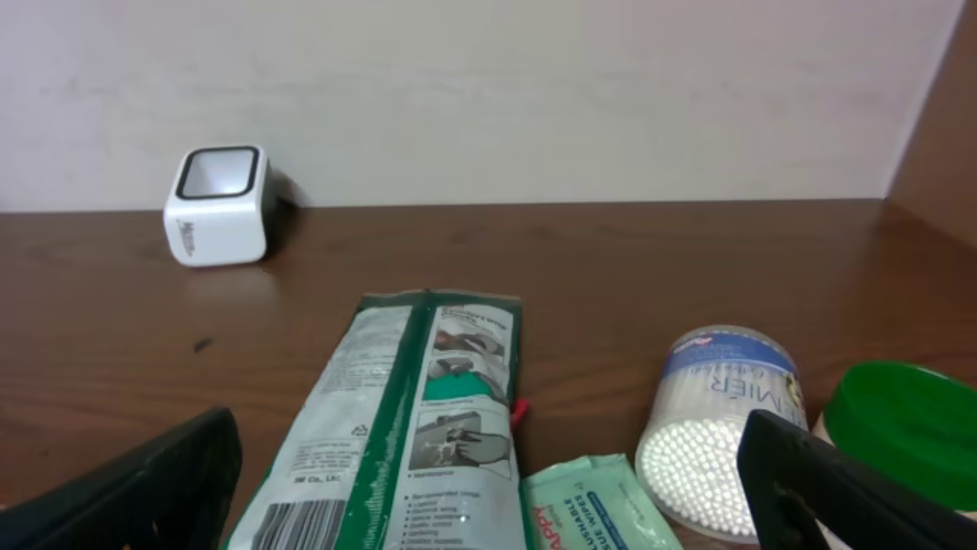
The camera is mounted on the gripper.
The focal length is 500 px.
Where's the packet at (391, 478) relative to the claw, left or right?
Left.
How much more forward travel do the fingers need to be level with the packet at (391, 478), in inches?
4 in.
